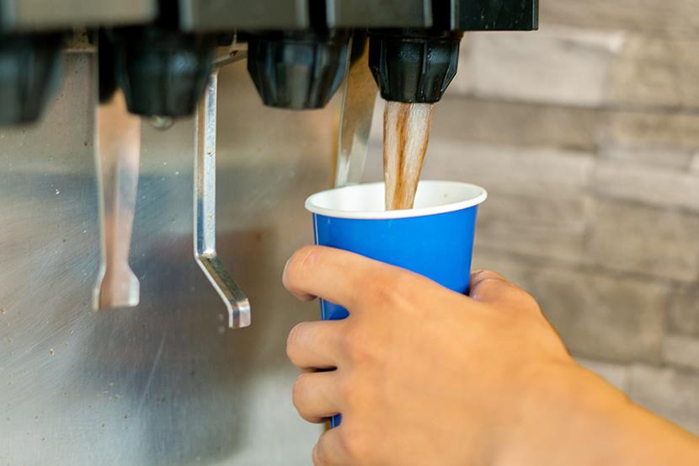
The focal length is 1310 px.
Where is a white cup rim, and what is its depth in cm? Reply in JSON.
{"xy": [442, 186], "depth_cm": 67.1}
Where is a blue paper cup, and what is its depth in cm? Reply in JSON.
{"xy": [402, 231], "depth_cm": 60.7}
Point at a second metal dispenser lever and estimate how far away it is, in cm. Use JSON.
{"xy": [209, 212], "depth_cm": 63.6}
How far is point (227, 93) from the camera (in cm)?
69.9
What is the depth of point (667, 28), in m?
0.846
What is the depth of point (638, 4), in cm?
85.3
